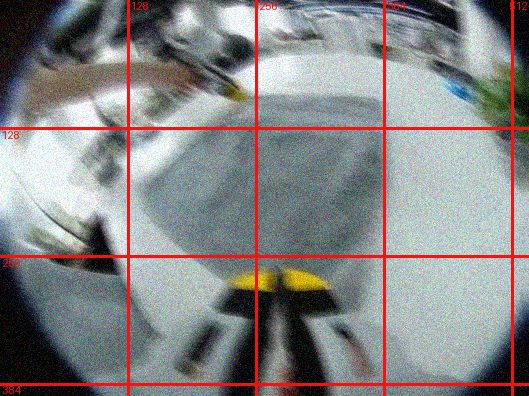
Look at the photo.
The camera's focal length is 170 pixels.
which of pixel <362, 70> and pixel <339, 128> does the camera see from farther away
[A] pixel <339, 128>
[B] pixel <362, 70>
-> [B]
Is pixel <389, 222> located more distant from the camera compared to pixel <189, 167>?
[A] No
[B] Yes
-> [A]
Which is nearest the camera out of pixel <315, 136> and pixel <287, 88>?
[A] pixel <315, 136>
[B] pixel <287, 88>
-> [A]
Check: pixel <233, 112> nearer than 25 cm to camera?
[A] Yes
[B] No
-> [B]
